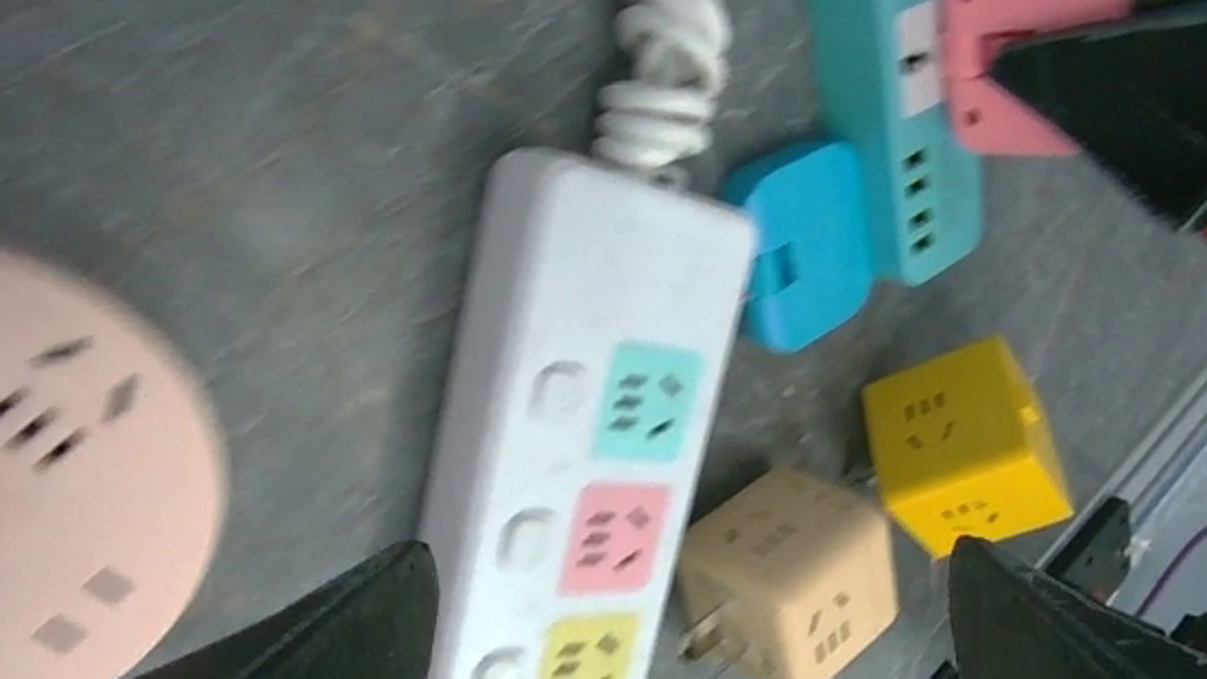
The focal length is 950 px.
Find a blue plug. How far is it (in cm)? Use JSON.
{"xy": [797, 191], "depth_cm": 31.5}
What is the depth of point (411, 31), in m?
0.23
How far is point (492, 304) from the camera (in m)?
0.25
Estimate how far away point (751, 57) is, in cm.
30.6
